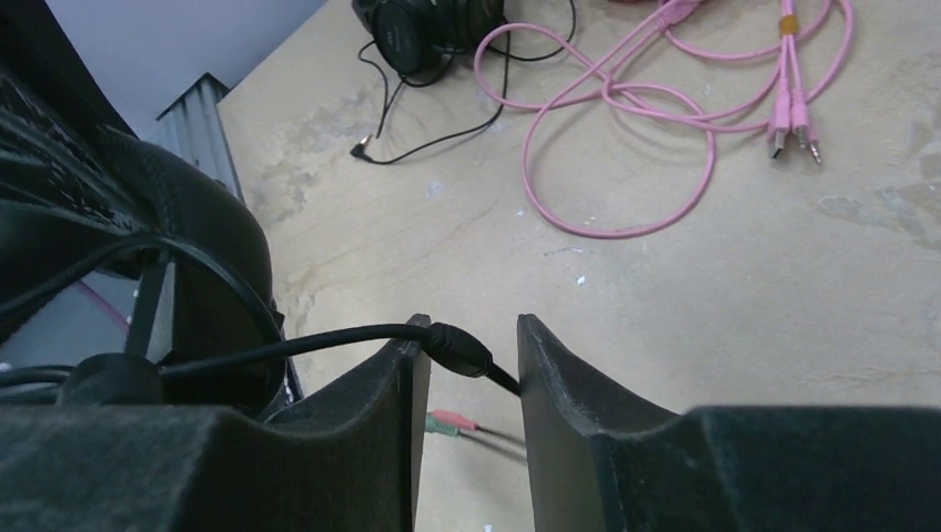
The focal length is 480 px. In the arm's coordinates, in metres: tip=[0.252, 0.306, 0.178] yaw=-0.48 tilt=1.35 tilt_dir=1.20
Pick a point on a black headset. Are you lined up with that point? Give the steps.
Black headset: at (423, 30)
Spot straight below the gripper: (600, 403)
Offset right in the image ≈ -0.103 m
Offset up in the image ≈ 0.305 m
Image right, in the arm's axes = (cos(yaw), sin(yaw)) = (cos(-0.48), sin(-0.48)) = (0.887, -0.462)
Image up, in the arm's axes = (-sin(yaw), cos(yaw)) = (0.462, 0.887)
Move = offset right * image right + offset up * image up = -0.103 * (0.887, -0.462) + 0.305 * (0.462, 0.887) = (0.050, 0.318) m
Goal = tip + move = (0.252, 0.306) + (0.050, 0.318) = (0.302, 0.624) m
Length of the move = sqrt(0.050^2 + 0.318^2) = 0.322 m
Lined up (within 0.02 m)? 0.322 >= 0.02, so no
